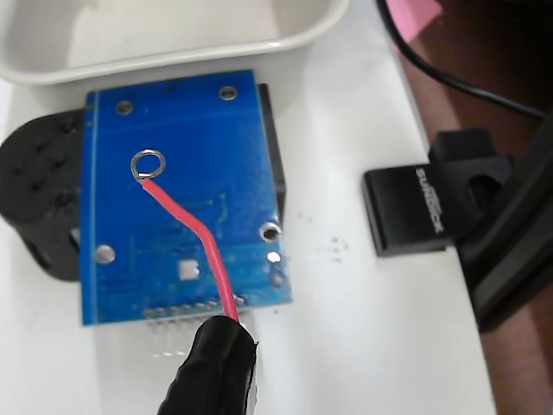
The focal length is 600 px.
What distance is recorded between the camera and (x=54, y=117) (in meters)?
0.29

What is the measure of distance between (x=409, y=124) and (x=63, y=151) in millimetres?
224

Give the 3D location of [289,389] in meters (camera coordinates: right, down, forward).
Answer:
(-0.001, 0.092, 0.295)

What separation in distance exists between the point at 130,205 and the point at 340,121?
175mm

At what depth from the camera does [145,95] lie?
28.8cm

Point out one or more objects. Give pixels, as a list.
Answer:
- blue circuit board [178, 199]

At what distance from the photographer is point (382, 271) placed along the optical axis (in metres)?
0.34

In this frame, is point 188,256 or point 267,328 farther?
point 267,328

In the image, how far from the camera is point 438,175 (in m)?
0.36

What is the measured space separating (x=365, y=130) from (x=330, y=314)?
0.13 m

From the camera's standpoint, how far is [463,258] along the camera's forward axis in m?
0.34

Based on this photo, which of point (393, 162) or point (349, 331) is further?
point (393, 162)

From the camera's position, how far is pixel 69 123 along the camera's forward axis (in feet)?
0.93

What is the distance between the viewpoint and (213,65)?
0.964ft

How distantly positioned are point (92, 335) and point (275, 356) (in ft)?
0.33

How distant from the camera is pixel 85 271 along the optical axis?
23.9 cm

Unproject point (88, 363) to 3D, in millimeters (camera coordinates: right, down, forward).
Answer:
(-111, 83, 296)

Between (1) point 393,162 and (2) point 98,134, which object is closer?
(2) point 98,134
